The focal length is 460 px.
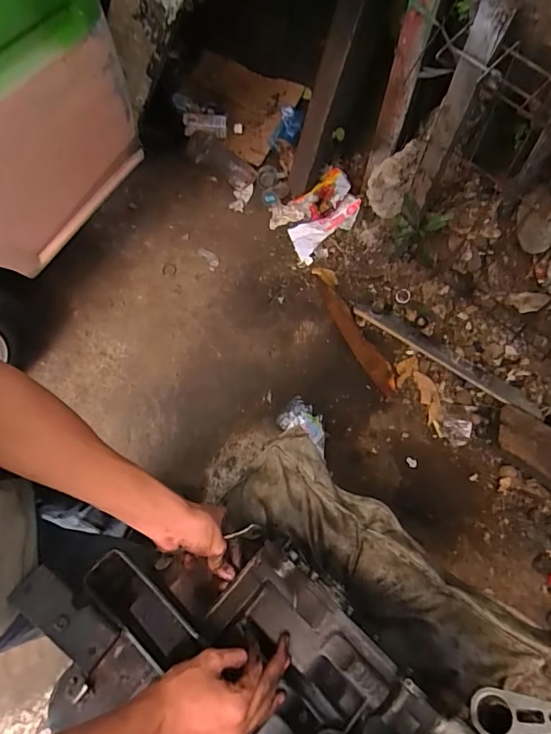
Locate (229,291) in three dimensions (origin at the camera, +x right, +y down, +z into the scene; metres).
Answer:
(-0.142, -0.236, 1.406)

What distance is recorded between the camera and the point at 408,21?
957 millimetres

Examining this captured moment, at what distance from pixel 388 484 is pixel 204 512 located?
81.3 centimetres

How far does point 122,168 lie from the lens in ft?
3.746

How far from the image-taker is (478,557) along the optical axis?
3.819 ft

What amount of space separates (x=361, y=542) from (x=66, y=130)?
988 mm

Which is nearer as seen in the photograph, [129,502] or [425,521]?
[129,502]

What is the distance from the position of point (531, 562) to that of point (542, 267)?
735 millimetres

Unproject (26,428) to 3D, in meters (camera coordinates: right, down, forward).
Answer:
(-0.213, 0.052, 0.389)

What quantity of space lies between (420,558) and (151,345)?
0.944 m

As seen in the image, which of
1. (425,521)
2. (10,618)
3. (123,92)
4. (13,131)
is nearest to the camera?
(10,618)

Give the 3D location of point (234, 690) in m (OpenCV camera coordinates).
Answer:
(-0.038, 0.300, 0.425)

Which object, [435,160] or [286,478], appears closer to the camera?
[286,478]

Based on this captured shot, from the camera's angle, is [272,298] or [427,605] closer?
[427,605]

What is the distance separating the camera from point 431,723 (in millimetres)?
430

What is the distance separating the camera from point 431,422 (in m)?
1.247

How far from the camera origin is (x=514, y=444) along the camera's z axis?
1.157 m

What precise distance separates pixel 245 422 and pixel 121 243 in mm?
696

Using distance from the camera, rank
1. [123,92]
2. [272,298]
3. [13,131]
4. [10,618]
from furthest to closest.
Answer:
[272,298], [123,92], [13,131], [10,618]

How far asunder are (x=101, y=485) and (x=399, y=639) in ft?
1.547

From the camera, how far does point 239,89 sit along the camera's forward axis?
59.97 inches

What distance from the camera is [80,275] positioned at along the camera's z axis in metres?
1.399

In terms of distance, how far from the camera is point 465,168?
3.768 feet
